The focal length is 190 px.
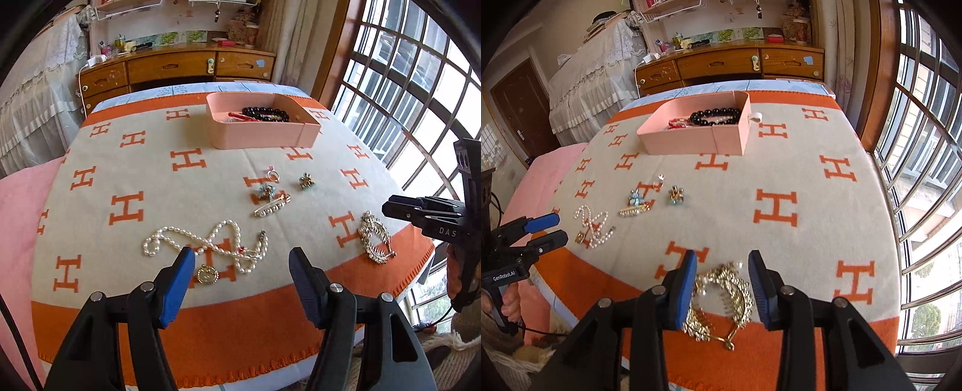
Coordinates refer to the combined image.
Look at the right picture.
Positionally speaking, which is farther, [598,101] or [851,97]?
[598,101]

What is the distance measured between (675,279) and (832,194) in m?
0.191

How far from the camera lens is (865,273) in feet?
0.428

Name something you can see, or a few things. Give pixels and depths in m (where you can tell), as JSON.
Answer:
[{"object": "gold hair comb", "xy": [721, 300], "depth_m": 0.149}, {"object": "barred window", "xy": [926, 150]}, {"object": "ring", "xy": [658, 183]}, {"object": "pink box", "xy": [691, 141], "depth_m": 0.250}, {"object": "pearl necklace", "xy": [594, 226]}, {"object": "black bead bracelet", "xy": [718, 116]}]

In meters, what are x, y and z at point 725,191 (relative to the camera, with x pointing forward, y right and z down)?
(0.219, 0.004, -0.019)

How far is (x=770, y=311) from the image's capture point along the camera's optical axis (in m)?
0.068

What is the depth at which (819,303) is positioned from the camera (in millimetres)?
68

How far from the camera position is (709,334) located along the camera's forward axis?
13.2 cm

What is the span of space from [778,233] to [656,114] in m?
0.300

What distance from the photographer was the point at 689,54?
2.537 ft

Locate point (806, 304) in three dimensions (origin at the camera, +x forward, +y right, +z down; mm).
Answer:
(66, 36, 43)

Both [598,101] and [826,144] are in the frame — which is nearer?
[826,144]

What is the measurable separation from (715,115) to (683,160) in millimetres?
129

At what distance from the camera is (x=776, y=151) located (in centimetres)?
24.3

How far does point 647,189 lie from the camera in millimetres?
247

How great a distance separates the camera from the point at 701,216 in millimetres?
205

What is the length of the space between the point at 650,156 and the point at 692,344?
285mm

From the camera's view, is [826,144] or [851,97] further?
[851,97]
